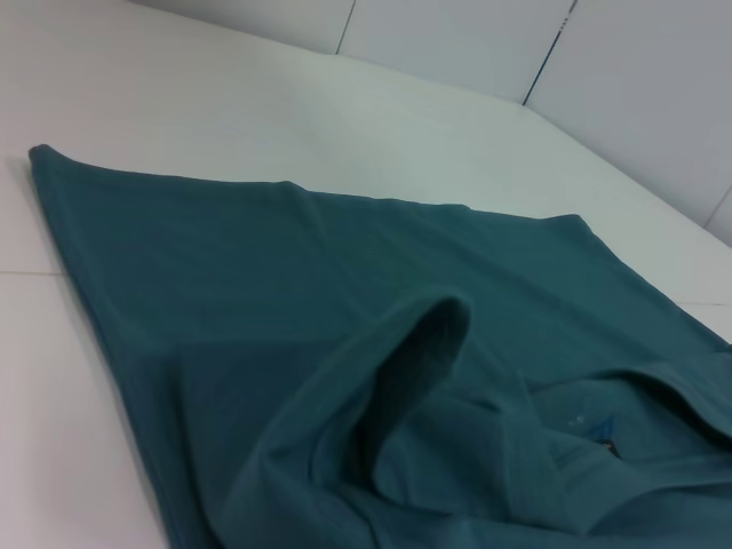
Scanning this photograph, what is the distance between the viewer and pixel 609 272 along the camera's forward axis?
0.640 metres

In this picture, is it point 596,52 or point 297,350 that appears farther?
point 596,52

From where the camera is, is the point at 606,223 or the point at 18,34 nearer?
the point at 18,34

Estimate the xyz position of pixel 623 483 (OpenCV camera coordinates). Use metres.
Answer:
(0.134, 0.103, 0.356)

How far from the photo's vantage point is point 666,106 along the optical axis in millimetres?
1023

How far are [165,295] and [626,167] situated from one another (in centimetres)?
88.7

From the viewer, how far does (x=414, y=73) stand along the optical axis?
1089 mm

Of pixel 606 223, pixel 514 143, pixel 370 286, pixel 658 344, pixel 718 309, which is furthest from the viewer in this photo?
pixel 514 143

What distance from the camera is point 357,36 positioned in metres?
1.010

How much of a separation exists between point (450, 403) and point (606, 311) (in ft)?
0.882

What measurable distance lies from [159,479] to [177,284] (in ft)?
0.457

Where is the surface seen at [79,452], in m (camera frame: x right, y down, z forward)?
(-0.106, 0.066, 0.267)

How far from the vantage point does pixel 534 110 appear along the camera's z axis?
1209mm

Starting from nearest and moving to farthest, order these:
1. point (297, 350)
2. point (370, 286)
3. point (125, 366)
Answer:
point (125, 366) < point (297, 350) < point (370, 286)

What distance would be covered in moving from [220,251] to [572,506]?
0.244 m

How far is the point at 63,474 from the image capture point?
0.256m

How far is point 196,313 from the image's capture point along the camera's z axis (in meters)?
0.366

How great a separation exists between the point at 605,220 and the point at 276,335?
55.2 centimetres

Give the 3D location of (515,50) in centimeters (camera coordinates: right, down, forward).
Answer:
(25.6, -37.4, 114.8)

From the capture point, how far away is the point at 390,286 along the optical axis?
1.535 ft

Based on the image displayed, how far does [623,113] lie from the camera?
1.075m

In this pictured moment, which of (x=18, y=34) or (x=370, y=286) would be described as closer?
(x=370, y=286)

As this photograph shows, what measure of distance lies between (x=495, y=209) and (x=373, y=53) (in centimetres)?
45.1
